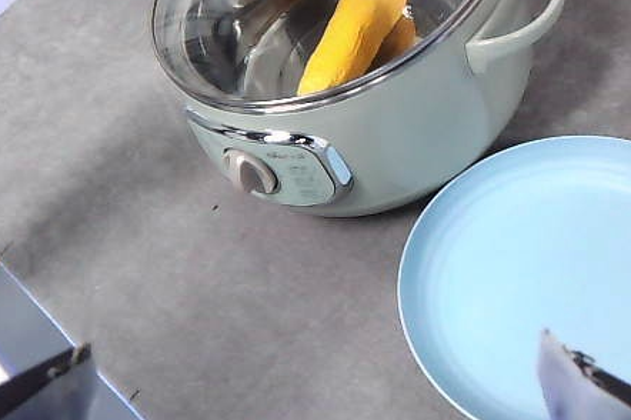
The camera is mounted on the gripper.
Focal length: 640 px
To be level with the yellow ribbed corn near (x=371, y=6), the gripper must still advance 36.3 centimetres.
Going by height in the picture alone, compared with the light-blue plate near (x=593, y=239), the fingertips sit lower.
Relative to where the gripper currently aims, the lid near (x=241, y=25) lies 6.2 centimetres left and 4.5 centimetres up.
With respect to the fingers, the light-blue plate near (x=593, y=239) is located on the right.
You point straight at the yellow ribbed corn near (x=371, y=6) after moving 3.4 centimetres right and 5.9 centimetres up.
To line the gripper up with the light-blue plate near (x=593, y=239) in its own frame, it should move 16.7 centimetres right and 7.3 centimetres down.
